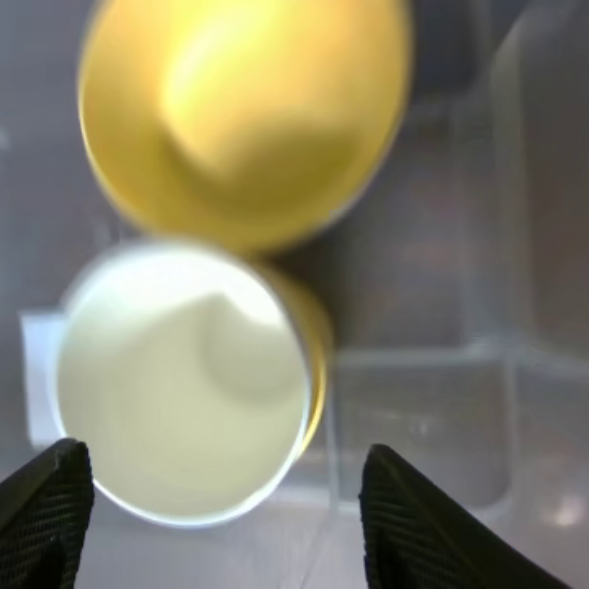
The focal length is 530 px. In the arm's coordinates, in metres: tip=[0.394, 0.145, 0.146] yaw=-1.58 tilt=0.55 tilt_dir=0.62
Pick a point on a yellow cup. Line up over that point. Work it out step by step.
Yellow cup: pixel (244, 92)
Spot straight below the gripper: (338, 373)
Offset right in the picture ≈ -0.037 m
Offset up in the picture ≈ 0.124 m
Picture right, in the arm's axes = (cos(yaw), sin(yaw)) = (cos(-1.58), sin(-1.58)) = (-0.009, -1.000)
Picture up, in the arm's axes = (-sin(yaw), cos(yaw)) = (1.000, -0.009)
Move = offset right × picture right + offset up × picture up = -0.037 × (-0.009, -1.000) + 0.124 × (1.000, -0.009) = (0.124, 0.036) m
New position = tip + move = (0.394, 0.145) + (0.124, 0.036) = (0.518, 0.181) m
Distance to move = √(0.124² + 0.036²) = 0.129 m
Lined up to begin with (within 0.02 m)? 0.129 ≥ 0.02, so no
